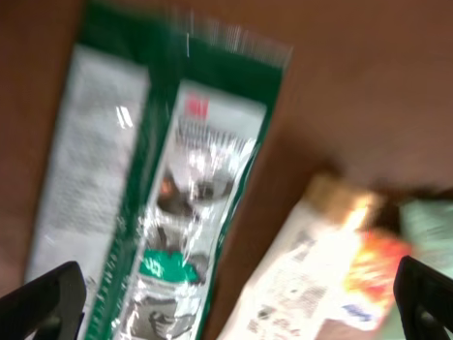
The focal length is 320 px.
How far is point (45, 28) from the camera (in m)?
0.212
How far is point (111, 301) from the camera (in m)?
0.228
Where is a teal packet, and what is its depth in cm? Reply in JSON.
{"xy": [175, 75], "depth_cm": 21.7}
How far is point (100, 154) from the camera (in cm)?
21.6
